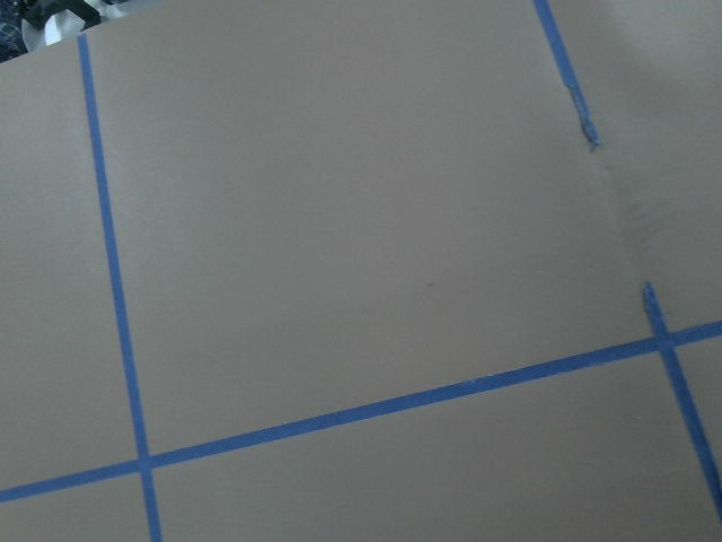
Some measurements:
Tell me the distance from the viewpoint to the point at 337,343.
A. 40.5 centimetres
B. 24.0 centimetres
A
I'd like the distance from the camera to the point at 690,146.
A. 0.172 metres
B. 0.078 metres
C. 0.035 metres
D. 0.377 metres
D
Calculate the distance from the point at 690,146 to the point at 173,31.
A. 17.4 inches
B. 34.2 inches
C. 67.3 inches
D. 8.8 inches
A
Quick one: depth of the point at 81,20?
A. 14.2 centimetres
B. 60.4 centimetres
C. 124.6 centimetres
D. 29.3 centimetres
B
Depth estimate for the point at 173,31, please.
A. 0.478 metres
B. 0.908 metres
A
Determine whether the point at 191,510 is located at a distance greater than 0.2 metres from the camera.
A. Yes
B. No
A
